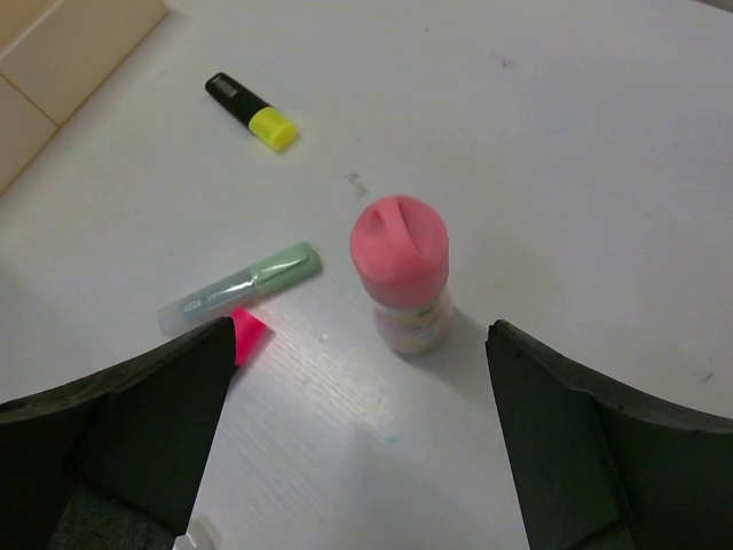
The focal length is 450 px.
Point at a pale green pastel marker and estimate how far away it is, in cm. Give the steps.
Location: (296, 262)
Opposite edges: (159, 328), (316, 253)
Size in the image = sqrt((316 - 159)**2 + (328 - 253)**2) = 174 px
Physical size ~ 12.3 cm
Depth = focal length * physical size / size in the image = 450 * 12.3 / 174 = 31.8 cm
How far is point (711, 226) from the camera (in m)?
0.299
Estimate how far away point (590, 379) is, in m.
0.093
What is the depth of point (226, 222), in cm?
34.7
